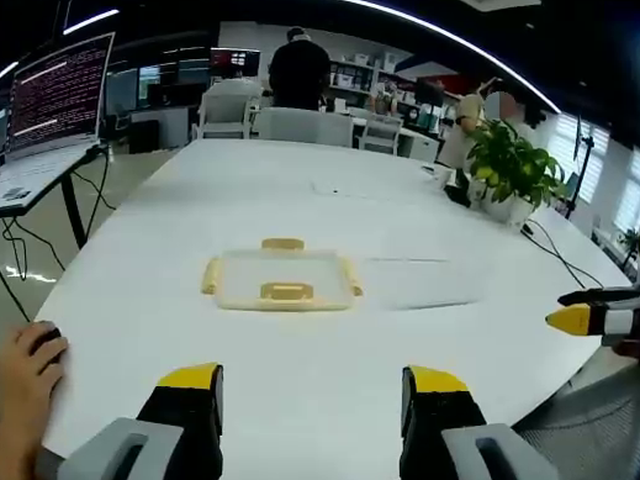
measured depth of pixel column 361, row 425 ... 18.8 cm.
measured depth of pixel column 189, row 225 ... 42.0 cm.
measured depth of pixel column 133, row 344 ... 20.8 cm.
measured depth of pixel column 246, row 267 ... 34.7 cm.
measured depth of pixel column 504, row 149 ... 62.2 cm.
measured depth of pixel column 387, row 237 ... 48.5 cm.
